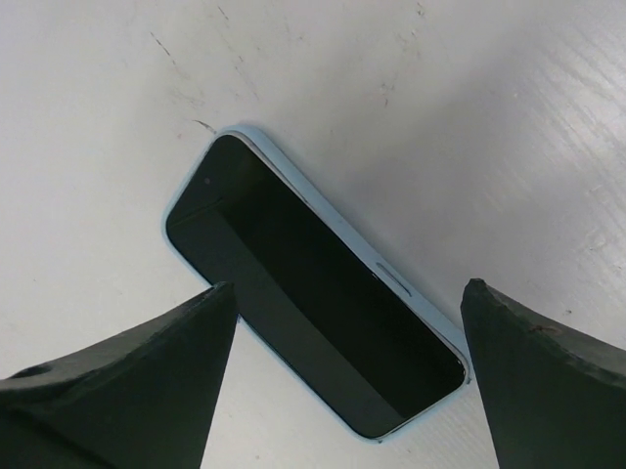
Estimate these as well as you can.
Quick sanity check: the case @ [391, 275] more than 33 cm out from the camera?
no

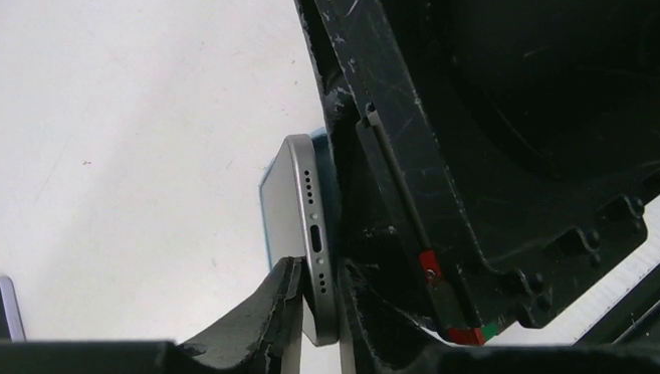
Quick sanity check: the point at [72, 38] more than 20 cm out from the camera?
yes

